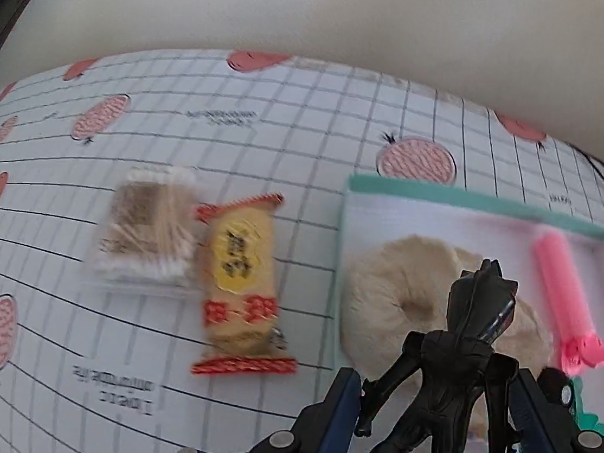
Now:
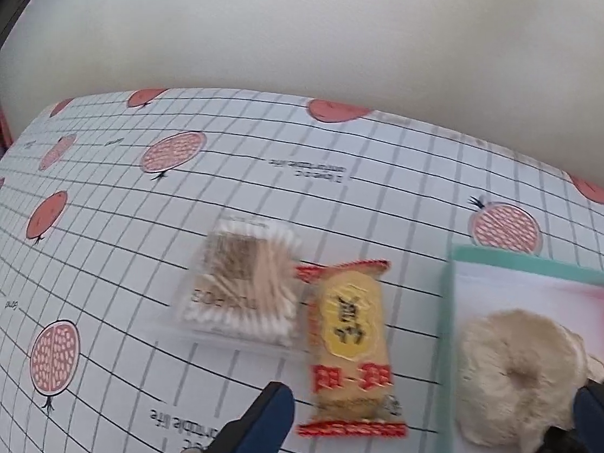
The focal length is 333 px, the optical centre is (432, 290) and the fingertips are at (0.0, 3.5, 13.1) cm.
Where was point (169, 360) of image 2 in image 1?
[87, 315]
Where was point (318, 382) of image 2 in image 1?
[207, 318]
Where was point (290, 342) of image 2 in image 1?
[188, 282]
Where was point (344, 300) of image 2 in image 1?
[233, 235]
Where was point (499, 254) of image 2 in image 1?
[402, 184]
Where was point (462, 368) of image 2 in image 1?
[349, 298]
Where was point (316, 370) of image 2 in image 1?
[206, 306]
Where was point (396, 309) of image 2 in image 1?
[293, 244]
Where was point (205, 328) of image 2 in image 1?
[113, 276]
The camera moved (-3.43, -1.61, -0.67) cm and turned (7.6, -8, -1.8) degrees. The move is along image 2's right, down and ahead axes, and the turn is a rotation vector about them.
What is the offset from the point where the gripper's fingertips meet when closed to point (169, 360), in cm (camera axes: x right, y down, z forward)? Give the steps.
Same point in image 1: (87, 315)
Lens distortion: too large to triangulate
Depth ~ 15.1 cm
Right of the camera ~ -15.8 cm
Down from the camera ~ 4.2 cm
Offset = (right, down, depth) - fingertips = (-15.8, 4.2, 15.1) - (0.0, 3.5, 13.1) = (-15.8, 0.7, 2.0) cm
If I closed now, would that point be between the fingertips? no
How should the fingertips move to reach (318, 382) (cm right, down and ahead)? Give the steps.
Same point in image 1: (207, 318)
Lens distortion: too large to triangulate
Depth ~ 15.2 cm
Right of the camera ~ -5.6 cm
Down from the camera ~ 4.5 cm
Offset = (right, down, depth) - fingertips = (-5.6, 4.5, 15.2) - (0.0, 3.5, 13.1) = (-5.6, 1.0, 2.1) cm
If I closed now, would that point be between the fingertips? no
